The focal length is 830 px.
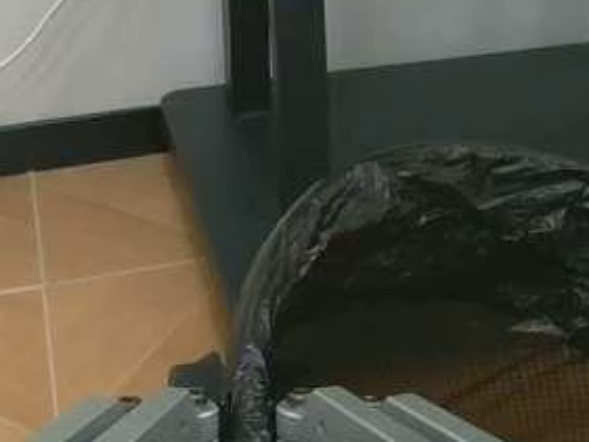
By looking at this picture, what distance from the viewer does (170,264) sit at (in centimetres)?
78.3

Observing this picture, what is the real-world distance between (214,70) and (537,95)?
0.35 m

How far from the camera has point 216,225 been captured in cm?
68.2

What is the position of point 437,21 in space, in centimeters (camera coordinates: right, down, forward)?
(16.9, -24.0, 101.1)

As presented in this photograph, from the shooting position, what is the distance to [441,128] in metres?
0.83

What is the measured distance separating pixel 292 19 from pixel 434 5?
1.376 ft

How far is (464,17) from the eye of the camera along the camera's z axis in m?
1.02

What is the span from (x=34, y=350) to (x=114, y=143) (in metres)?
0.34

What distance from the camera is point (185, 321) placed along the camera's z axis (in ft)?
2.33

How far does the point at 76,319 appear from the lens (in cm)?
71.0

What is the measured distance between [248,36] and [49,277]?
0.996 feet

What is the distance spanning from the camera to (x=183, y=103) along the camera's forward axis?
2.900ft

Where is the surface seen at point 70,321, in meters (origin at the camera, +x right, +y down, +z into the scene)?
(-0.196, 0.088, 0.707)

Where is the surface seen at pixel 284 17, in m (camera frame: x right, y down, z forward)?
(-0.009, -0.155, 0.627)

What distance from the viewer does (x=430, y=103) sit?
88.5cm

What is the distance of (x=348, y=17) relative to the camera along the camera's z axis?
3.188 ft

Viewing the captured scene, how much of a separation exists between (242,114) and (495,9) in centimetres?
37.4
